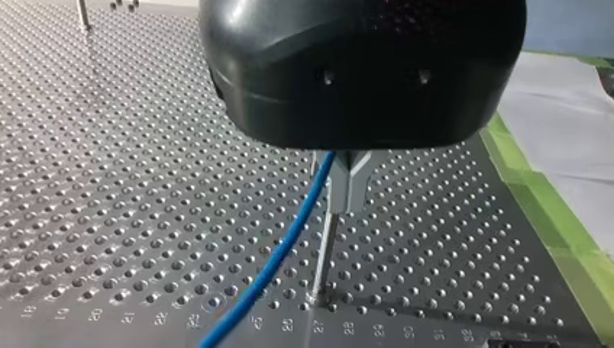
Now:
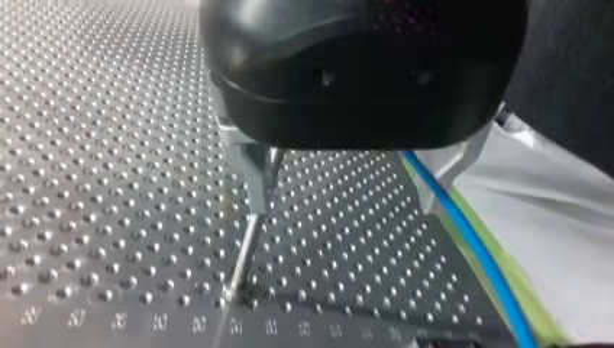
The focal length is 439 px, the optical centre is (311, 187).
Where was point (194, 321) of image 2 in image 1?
[283, 322]
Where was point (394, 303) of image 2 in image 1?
[469, 306]
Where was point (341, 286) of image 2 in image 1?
[415, 290]
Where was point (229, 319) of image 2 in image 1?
[313, 321]
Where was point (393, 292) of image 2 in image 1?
[469, 294]
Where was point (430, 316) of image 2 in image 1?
[506, 318]
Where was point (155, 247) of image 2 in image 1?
[252, 258]
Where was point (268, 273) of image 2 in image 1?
[347, 279]
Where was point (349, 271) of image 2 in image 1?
[425, 276]
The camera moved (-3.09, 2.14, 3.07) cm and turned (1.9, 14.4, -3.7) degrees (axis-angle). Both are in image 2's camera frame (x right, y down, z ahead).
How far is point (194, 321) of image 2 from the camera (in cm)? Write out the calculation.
Same point in image 1: (283, 322)
Lens distortion: small
Corrected for the turn = (283, 322) rotated by (-1.9, -14.4, 3.7) degrees = (157, 340)
Parallax in x = 157 - 194 = -37 px
Pixels from centre = 157 - 311 = -154 px
Depth = (focal length * move right - pixels from centre * move ahead) / parallax = (439 * (-3.09) - (-154) * 3.07) / (-37) = (-1356.51 - (-472.78)) / (-37) = -883.73 / (-37) = 23.9 cm
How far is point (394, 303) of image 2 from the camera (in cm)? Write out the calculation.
Same point in image 1: (469, 306)
Lens distortion: small
Corrected for the turn = (469, 306) rotated by (-1.9, -14.4, 3.7) degrees = (345, 321)
Parallax in x = 345 - 394 = -49 px
Pixels from centre = 345 - 311 = 34 px
Depth = (focal length * move right - pixels from centre * move ahead) / parallax = (439 * (-3.09) - 34 * 3.07) / (-49) = (-1356.51 - 104.38) / (-49) = -1460.89 / (-49) = 29.8 cm
